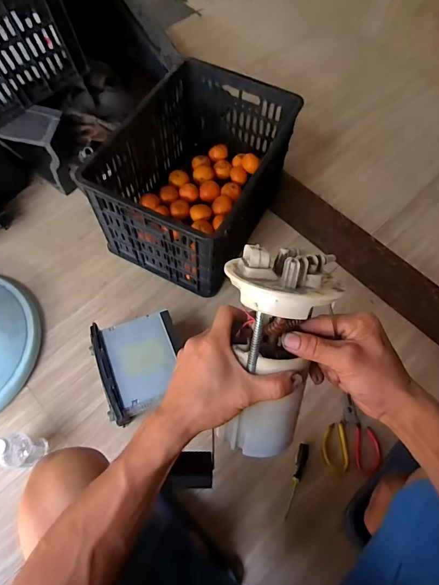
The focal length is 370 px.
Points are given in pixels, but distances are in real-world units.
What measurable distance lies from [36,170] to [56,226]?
0.20 m

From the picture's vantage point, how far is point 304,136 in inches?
49.73

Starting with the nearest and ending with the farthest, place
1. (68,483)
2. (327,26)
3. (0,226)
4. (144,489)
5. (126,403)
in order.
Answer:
(144,489) < (68,483) < (126,403) < (0,226) < (327,26)

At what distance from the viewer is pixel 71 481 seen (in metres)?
0.37

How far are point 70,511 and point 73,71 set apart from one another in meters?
0.93

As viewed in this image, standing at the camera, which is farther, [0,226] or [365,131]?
[365,131]

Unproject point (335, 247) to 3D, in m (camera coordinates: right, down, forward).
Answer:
(0.325, -0.126, 1.034)

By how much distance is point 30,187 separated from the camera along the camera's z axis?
1.08m

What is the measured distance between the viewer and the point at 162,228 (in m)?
0.78

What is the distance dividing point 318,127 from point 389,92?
30.2 cm

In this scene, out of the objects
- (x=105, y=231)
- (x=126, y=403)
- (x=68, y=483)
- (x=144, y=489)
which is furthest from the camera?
(x=105, y=231)

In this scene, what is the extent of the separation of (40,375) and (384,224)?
3.234 feet

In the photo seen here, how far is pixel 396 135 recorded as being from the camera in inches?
48.47

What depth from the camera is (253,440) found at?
0.39 meters

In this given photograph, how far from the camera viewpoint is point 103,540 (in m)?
0.31

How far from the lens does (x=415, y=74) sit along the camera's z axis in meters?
1.32

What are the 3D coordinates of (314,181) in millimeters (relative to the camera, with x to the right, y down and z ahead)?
(301, -353, 1166)

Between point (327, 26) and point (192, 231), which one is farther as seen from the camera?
point (327, 26)

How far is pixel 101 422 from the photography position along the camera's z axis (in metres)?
0.79

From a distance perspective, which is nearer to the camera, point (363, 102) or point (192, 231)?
point (192, 231)

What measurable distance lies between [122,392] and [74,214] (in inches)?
22.11

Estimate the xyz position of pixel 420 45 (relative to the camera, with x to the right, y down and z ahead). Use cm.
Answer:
(78.8, -97.0, 144.6)

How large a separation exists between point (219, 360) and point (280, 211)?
2.667 ft
